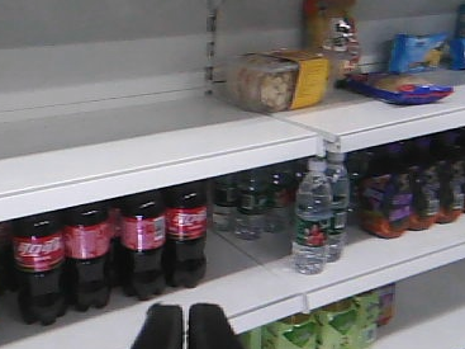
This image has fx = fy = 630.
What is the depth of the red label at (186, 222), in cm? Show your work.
Actual size ≈ 6.9 cm
Edges: (166, 222), (205, 222)
Size in pixels = 205 - 166 = 39 px
Distance = focal length · actual size / size in pixels = 630 · 6.9 / 39 = 111.5 cm
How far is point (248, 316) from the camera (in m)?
1.07
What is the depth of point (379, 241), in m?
1.31
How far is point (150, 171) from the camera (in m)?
0.86
